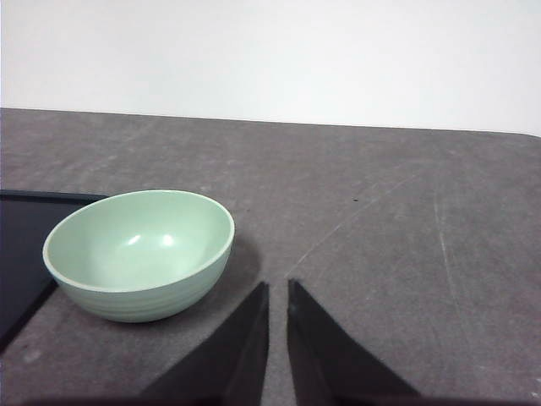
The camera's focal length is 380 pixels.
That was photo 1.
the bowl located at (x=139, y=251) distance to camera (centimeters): 36
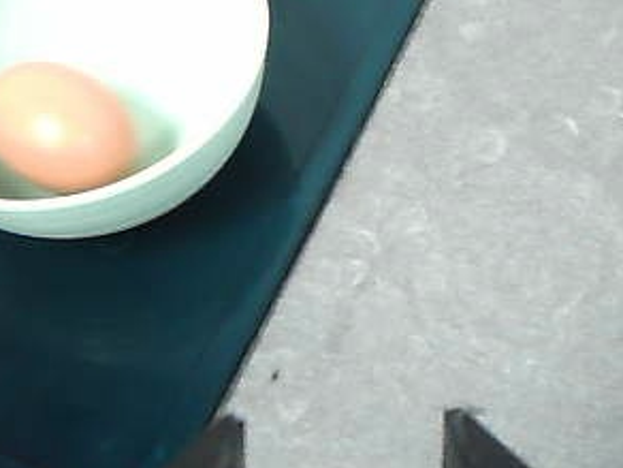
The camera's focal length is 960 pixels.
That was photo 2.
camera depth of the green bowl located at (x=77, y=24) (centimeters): 36
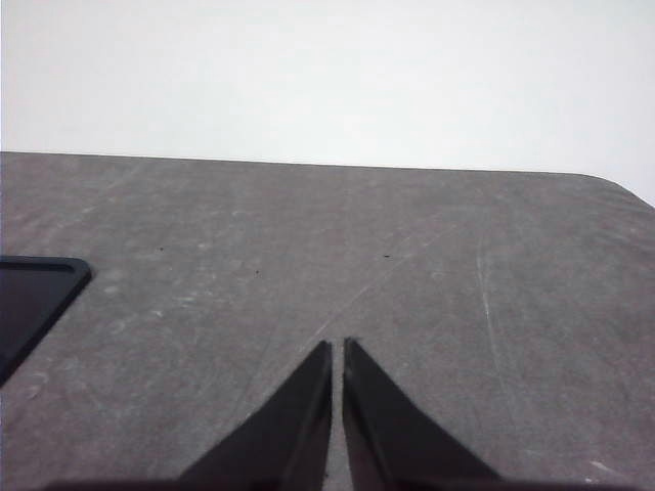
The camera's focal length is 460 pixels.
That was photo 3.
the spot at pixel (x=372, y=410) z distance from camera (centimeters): 9
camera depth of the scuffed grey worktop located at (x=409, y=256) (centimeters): 48
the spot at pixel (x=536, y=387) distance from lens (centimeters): 32
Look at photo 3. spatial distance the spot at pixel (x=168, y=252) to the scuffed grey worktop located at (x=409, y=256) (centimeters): 24
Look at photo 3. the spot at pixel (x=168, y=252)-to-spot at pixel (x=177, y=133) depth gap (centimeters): 25
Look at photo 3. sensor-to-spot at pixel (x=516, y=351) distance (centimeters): 35
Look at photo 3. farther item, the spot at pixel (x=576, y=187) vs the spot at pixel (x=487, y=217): spot at pixel (x=576, y=187)
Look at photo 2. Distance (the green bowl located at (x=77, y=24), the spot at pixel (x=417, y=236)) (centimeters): 15
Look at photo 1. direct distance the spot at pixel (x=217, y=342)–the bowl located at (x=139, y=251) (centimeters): 29
